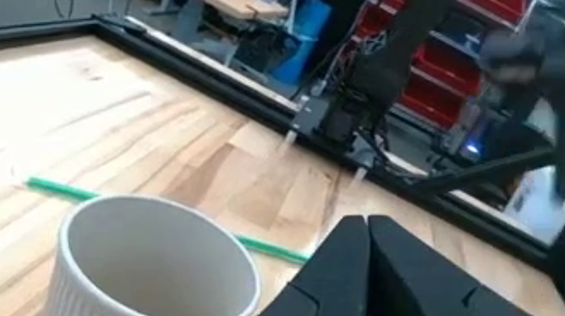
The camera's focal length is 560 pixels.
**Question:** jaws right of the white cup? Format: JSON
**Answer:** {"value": true}

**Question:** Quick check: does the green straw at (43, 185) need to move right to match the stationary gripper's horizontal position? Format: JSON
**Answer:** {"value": true}

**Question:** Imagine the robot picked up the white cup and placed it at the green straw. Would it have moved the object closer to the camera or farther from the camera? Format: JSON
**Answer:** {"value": "farther"}

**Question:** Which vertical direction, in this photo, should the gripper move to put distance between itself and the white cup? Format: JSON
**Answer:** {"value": "up"}

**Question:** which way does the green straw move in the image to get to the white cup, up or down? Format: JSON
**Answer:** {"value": "down"}

